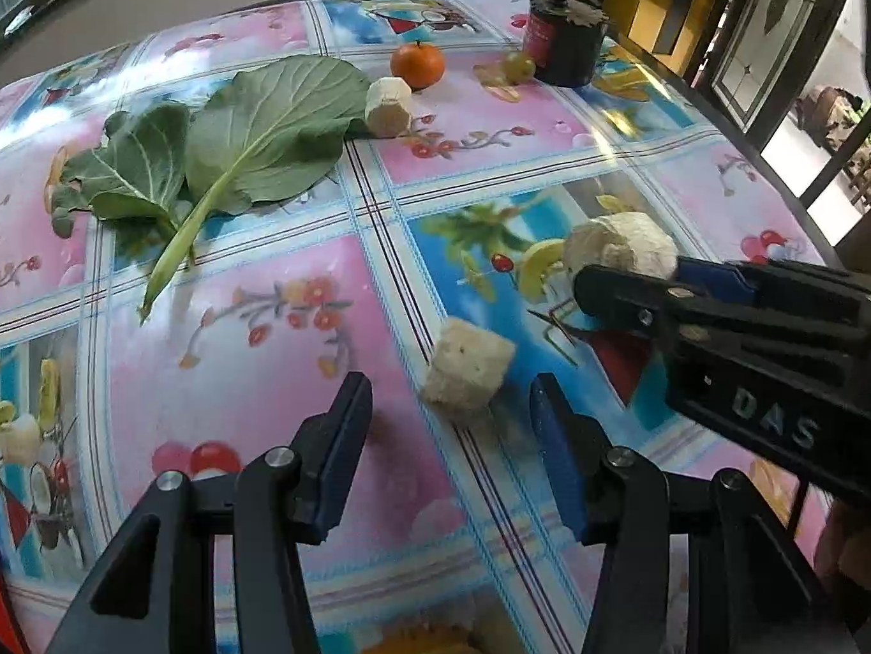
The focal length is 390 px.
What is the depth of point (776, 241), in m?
0.173
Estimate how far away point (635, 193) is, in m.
0.187
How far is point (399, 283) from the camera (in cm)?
15.0
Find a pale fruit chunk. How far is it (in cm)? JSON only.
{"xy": [471, 361], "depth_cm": 10.6}
